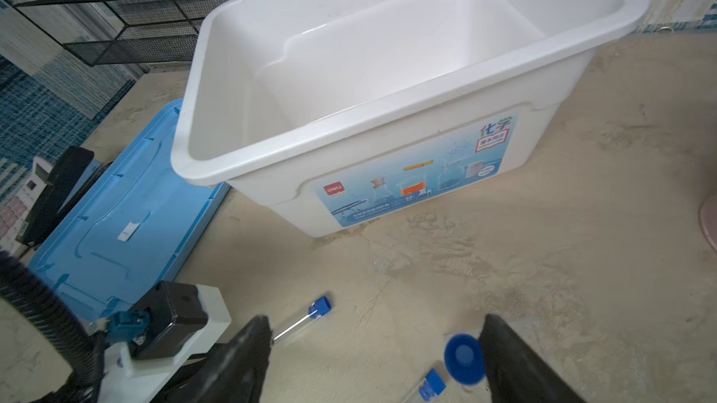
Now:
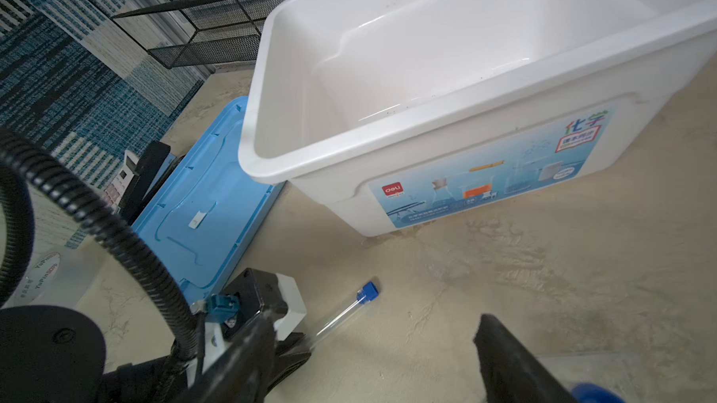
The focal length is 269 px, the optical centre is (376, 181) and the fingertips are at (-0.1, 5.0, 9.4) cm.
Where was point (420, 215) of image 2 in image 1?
[364, 213]
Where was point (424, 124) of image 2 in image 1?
[355, 126]
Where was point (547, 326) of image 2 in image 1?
[475, 305]
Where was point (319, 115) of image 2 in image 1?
[262, 117]
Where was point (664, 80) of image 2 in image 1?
[550, 92]
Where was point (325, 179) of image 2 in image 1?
[265, 180]
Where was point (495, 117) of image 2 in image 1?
[418, 120]
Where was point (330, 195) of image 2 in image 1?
[272, 196]
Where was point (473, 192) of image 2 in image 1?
[410, 190]
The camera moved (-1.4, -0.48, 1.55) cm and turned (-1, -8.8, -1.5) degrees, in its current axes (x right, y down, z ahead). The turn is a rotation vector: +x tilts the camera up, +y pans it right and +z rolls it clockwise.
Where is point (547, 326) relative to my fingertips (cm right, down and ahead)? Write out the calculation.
In image 1: (475, 305)
Lens distortion: small
With the camera's turn undone = (475, 305) rotated by (1, 8.8, 1.5) degrees = (520, 311)
Disparity in x = 520 - 547 = -27 px
Pixels from centre = 520 - 376 = 144 px
Depth = (focal length · move right - pixels from centre · move ahead) / disparity = (269 · (-1.4) - 144 · 1.55) / (-27) = (-376.6 - 223.2) / (-27) = -599.8 / (-27) = 22.2 cm
Right of the camera ≈ 14.2 cm
Down from the camera ≈ 11.3 cm
Offset = (right, down, depth) - fingertips = (14.2, 11.3, 22.2) - (-0.1, 5.0, 9.4) = (14.3, 6.3, 12.8) cm
Is that point where the fingertips would close? no
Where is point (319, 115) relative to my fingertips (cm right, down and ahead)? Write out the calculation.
In image 1: (262, 117)
Lens distortion: small, but non-square pixels can throw off triangulation
Estimated depth ≈ 30.5 cm
Right of the camera ≈ -6.5 cm
Down from the camera ≈ -7.1 cm
Offset = (right, down, depth) - fingertips = (-6.5, -7.1, 30.5) - (-0.1, 5.0, 9.4) = (-6.4, -12.1, 21.1) cm
Is that point where the fingertips would close? no
